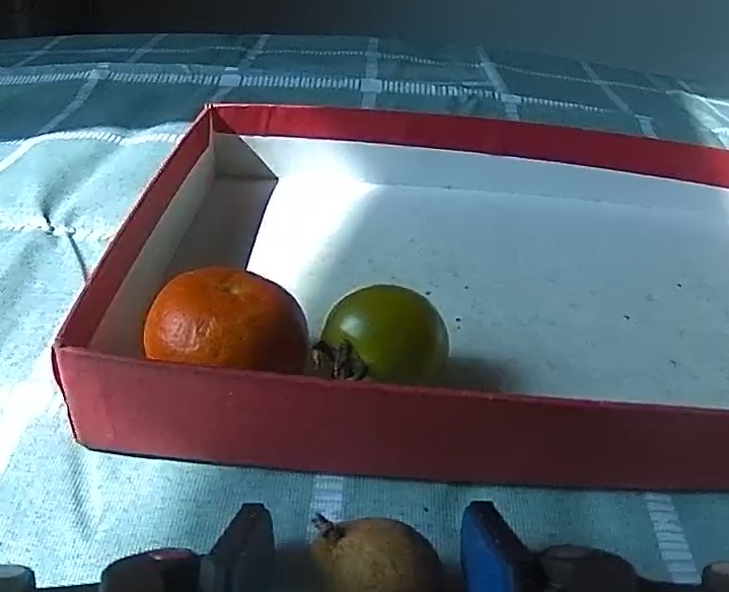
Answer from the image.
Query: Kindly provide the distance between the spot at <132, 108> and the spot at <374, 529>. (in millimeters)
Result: 347 millimeters
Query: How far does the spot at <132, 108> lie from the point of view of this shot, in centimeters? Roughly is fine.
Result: 42 centimeters
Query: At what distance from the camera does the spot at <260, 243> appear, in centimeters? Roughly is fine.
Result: 29 centimeters
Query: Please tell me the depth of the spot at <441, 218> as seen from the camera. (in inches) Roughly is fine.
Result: 12 inches
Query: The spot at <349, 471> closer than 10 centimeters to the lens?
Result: No
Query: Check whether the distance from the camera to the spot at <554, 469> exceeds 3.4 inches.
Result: Yes
